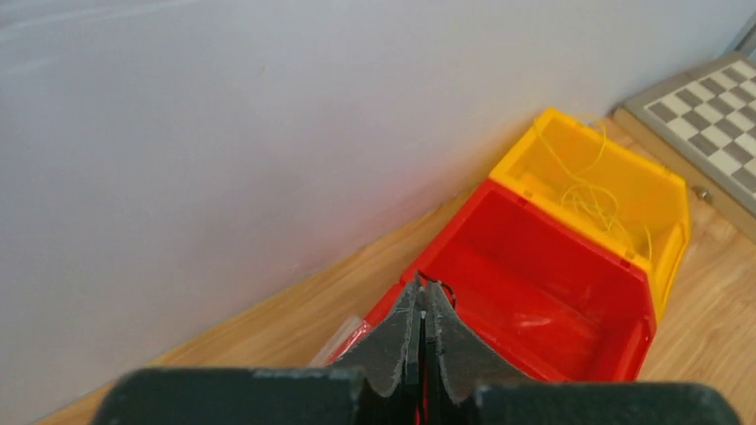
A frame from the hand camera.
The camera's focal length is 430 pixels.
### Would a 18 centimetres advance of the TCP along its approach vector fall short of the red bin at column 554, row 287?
nope

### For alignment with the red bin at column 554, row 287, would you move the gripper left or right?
right

